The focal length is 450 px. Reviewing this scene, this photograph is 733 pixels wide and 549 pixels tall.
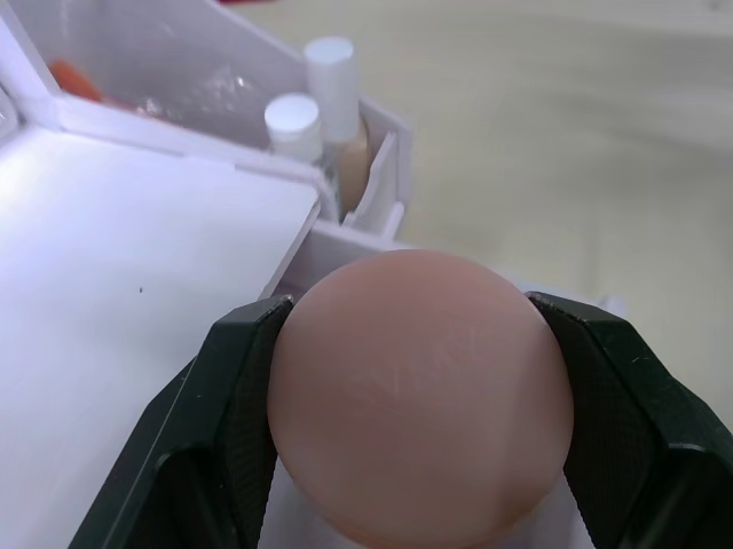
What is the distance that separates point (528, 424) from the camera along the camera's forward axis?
0.231ft

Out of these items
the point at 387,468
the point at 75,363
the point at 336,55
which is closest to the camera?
the point at 387,468

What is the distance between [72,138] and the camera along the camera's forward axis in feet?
0.572

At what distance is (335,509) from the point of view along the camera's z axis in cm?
6.7

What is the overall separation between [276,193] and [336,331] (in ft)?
0.285

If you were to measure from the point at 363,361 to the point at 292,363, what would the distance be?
0.041 ft

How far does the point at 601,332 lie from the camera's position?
71mm

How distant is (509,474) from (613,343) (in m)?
0.025

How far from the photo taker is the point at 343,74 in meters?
0.215

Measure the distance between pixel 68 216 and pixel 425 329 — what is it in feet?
0.454

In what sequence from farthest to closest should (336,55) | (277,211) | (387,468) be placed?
(336,55) > (277,211) > (387,468)

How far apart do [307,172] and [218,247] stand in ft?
0.125

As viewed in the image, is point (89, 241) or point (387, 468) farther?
point (89, 241)

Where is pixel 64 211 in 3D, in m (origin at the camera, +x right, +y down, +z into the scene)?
(-0.104, -0.020, 0.155)

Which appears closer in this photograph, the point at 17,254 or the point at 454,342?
the point at 454,342

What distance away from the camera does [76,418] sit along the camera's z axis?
10.7 cm

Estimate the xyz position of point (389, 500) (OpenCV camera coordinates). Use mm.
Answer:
(3, 34, 65)

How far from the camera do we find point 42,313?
127 mm

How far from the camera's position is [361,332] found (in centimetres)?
7.7

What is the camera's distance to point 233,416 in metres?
0.061

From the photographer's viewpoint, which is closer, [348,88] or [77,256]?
[77,256]

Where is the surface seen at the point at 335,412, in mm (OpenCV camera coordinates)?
(-5, 22, 71)

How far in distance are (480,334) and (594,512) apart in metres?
0.031
